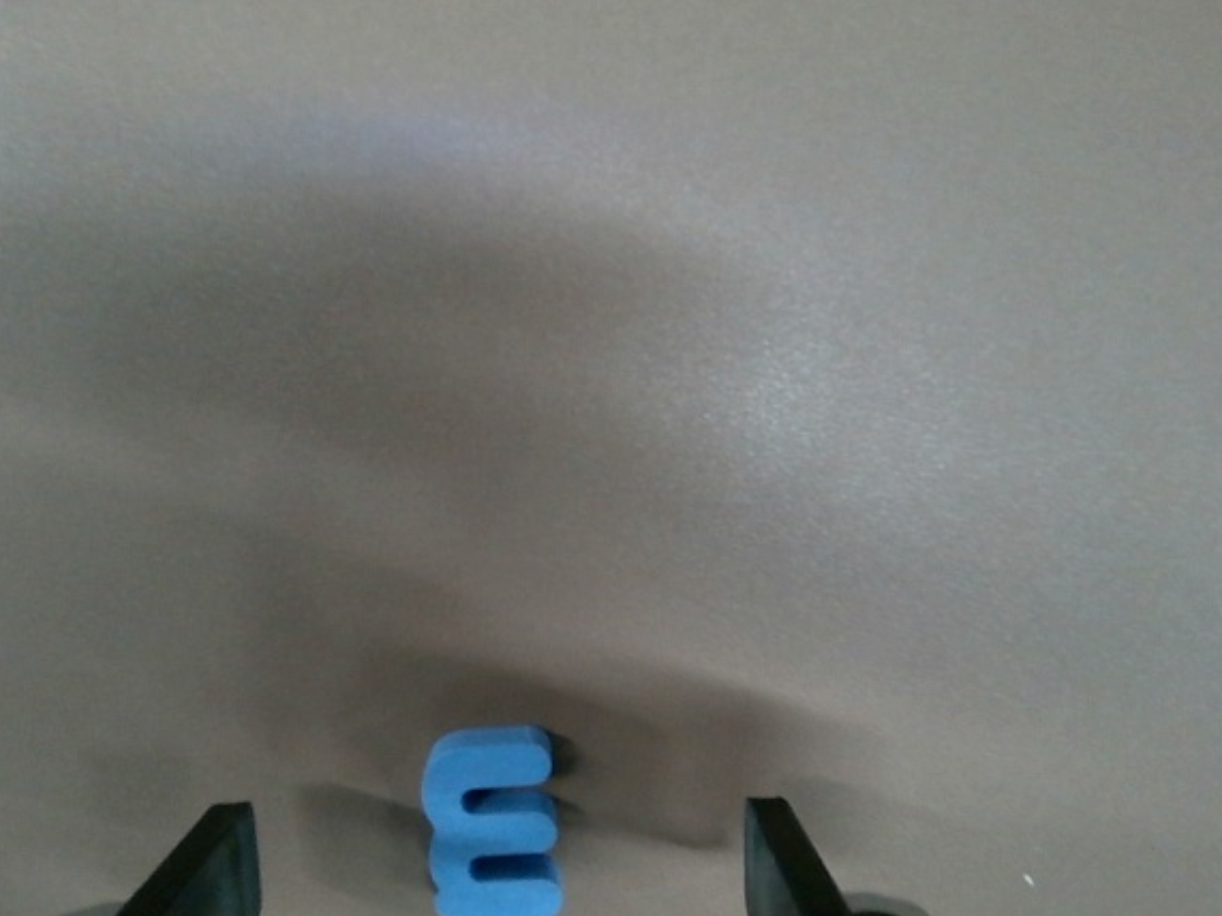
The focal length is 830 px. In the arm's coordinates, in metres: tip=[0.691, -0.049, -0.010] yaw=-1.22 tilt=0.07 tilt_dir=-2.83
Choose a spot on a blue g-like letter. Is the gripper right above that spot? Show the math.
Blue g-like letter: pixel (493, 869)
Where the gripper would land: (502, 812)
Offset right in the picture: about -0.001 m
Offset up in the picture: about -0.007 m
Picture right, in the arm's axes = (cos(yaw), sin(yaw)) = (cos(-1.22), sin(-1.22)) = (0.344, -0.939)
Picture up, in the arm's axes = (-sin(yaw), cos(yaw)) = (0.939, 0.344)
Move = offset right * picture right + offset up * picture up = -0.001 * (0.344, -0.939) + (-0.007) * (0.939, 0.344) = (-0.007, -0.001) m
Target = tip + move = (0.691, -0.049) + (-0.007, -0.001) = (0.684, -0.050) m
Distance to move = sqrt((-0.007)^2 + (-0.001)^2) = 0.007 m
Lined up (within 0.02 m)? 0.007 < 0.02, so yes
